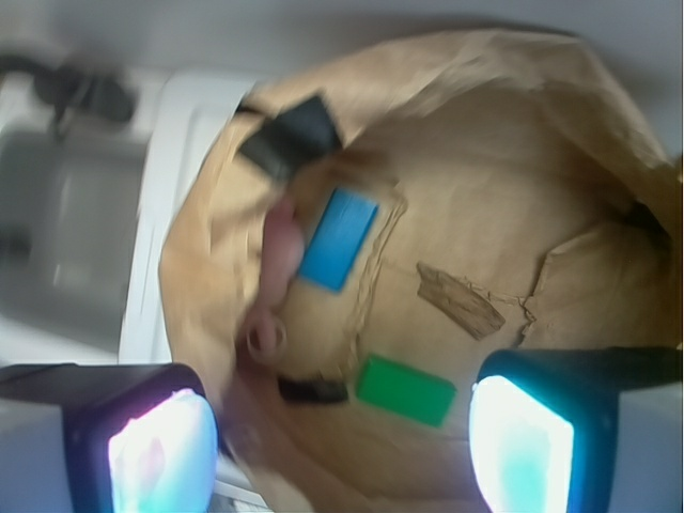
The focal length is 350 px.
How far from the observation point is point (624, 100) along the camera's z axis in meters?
0.123

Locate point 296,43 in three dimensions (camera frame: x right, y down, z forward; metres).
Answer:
(-0.015, -0.113, 0.177)

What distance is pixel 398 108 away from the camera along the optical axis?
0.130m

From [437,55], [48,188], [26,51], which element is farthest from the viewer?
[48,188]

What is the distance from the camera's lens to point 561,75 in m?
0.134

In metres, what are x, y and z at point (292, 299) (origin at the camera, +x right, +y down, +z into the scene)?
(-0.022, 0.026, 0.240)

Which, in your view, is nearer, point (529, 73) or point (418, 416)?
point (529, 73)

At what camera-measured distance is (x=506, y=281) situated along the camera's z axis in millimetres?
228

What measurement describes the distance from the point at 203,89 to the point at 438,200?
0.570 ft

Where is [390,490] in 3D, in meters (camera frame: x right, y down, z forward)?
(0.036, 0.127, 0.189)

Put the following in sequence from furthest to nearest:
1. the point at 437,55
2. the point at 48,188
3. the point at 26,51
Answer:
the point at 48,188, the point at 26,51, the point at 437,55

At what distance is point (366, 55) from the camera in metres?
0.126

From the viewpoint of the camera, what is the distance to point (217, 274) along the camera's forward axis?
13.7 cm

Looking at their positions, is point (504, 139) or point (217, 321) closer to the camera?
point (217, 321)

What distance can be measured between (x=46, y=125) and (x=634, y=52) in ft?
1.247

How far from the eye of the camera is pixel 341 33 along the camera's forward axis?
0.530 feet

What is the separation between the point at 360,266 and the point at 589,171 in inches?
5.98

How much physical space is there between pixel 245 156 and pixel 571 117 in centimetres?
15.1

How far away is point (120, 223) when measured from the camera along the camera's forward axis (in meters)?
0.284

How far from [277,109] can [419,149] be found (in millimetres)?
125

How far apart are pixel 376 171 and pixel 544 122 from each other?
98mm

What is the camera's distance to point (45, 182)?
284mm

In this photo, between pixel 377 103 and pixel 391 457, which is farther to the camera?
pixel 391 457
